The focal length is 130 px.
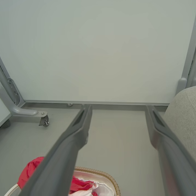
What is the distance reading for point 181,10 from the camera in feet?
1.59

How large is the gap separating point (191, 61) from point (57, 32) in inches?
23.93

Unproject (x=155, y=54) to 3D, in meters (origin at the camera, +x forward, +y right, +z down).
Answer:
(0.584, 0.256, -0.193)

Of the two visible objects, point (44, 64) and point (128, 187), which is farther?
point (44, 64)

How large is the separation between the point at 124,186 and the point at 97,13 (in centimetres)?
66.5

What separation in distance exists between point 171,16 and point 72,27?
1.326ft

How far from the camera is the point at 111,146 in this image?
1.963ft

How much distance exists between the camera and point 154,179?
16.63 inches

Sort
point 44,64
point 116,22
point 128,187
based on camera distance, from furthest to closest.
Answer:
point 44,64
point 116,22
point 128,187

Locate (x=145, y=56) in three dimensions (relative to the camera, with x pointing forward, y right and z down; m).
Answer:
(0.598, 0.215, -0.189)

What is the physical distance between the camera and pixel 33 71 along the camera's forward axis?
76.8 cm

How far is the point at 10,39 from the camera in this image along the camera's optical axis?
0.69m

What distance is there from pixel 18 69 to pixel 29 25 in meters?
0.25

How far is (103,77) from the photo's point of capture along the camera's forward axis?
0.70 metres

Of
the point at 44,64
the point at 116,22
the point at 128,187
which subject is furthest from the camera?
the point at 44,64

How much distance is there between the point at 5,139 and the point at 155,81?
834 millimetres

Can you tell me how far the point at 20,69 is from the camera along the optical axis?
30.54 inches

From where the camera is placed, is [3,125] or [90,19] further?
[3,125]

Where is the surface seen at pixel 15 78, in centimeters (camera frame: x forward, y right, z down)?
(81.2, -46.6, -10.9)

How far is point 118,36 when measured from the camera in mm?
585

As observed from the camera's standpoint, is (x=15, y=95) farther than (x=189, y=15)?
Yes

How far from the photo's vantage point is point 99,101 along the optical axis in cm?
78.5

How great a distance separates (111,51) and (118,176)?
0.53 metres
